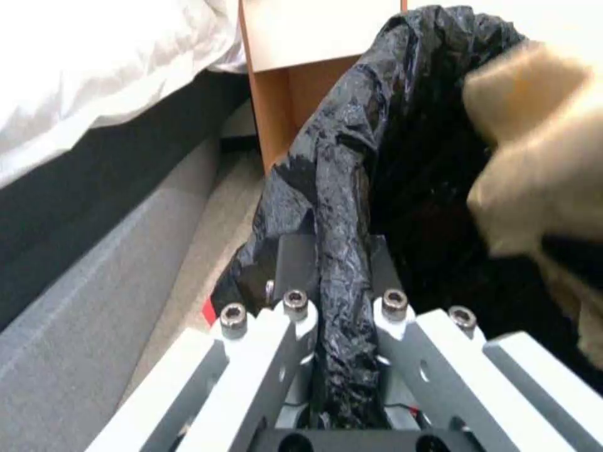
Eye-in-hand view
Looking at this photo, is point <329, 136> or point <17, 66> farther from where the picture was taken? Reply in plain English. Point <17, 66> is farther.
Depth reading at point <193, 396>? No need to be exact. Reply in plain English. I'd estimate 8 centimetres.
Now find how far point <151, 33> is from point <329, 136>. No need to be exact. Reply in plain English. The distance is about 48 centimetres.
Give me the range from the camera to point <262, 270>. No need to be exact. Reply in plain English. It's about 14 centimetres away.
